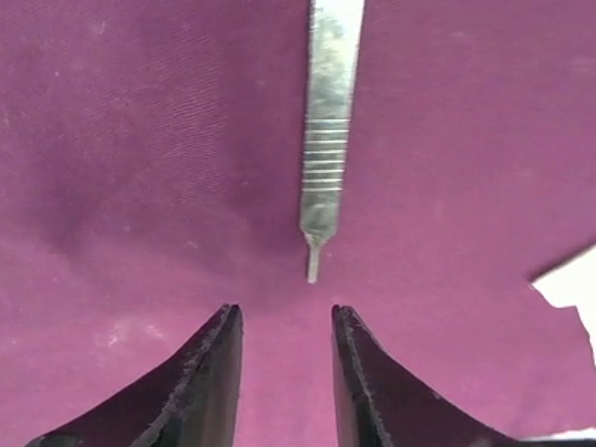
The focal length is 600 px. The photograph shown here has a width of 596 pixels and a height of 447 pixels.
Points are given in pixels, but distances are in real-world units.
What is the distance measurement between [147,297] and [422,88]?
0.09 metres

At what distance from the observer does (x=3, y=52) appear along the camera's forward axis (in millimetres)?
108

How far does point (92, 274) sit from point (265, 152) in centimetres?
5.9

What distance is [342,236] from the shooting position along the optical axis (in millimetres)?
159

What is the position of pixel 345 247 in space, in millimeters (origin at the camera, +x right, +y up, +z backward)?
(13, -6, -162)

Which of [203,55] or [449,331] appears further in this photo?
[449,331]

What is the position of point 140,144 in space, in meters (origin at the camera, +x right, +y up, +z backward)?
(-0.033, 0.017, -0.128)

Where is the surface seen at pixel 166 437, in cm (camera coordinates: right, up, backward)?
(-1.6, -2.6, -7.5)

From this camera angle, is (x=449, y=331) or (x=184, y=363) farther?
(x=449, y=331)

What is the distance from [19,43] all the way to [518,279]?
0.498 ft

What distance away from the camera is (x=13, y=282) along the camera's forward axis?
15.5 cm

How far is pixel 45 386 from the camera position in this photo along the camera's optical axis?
194 millimetres

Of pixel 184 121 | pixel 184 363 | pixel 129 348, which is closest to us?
pixel 184 363

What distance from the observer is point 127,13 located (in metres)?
0.10

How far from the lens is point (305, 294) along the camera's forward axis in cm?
17.7

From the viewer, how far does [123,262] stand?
6.10 inches

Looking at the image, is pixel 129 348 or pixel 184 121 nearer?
pixel 184 121

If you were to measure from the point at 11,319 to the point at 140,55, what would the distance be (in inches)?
3.67

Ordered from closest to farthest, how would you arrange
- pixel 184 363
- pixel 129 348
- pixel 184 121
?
pixel 184 363
pixel 184 121
pixel 129 348

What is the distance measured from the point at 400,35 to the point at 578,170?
6.8cm

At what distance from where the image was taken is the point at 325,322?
0.19 meters

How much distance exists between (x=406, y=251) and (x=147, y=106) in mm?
83

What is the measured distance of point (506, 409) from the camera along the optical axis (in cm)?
26.5
